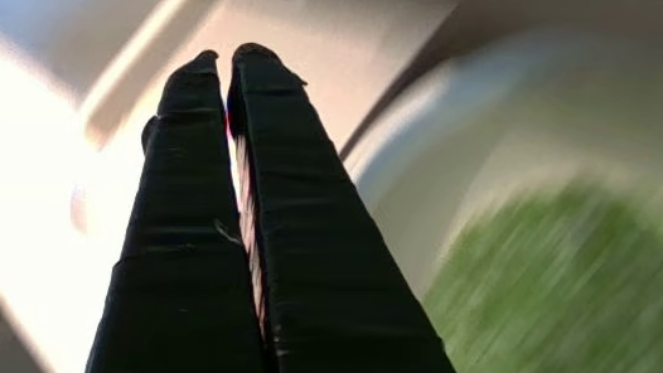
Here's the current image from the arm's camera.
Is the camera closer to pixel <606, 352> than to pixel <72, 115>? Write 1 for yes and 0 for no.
1
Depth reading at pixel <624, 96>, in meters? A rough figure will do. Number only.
0.44
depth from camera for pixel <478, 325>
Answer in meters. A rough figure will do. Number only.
0.49
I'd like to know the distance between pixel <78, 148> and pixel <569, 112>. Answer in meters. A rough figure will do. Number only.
0.48
